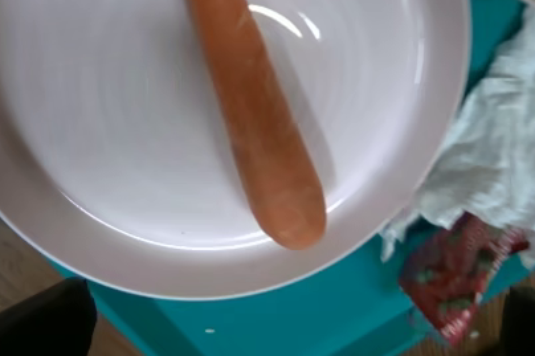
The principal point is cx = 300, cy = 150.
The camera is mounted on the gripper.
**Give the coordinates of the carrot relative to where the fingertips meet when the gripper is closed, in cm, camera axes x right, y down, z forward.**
(-0.6, -2.0, 7.6)

